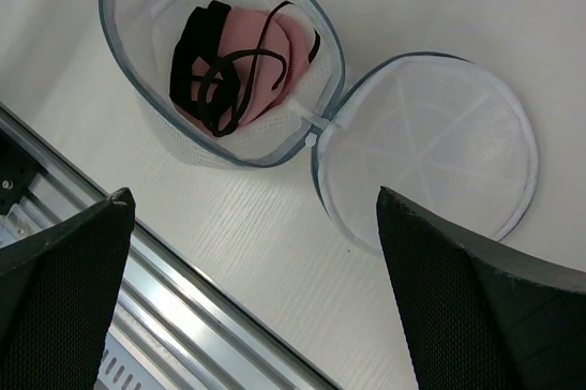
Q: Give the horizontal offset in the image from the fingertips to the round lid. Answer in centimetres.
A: 14.5 centimetres to the right.
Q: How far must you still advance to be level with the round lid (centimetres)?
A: 14.2 centimetres.
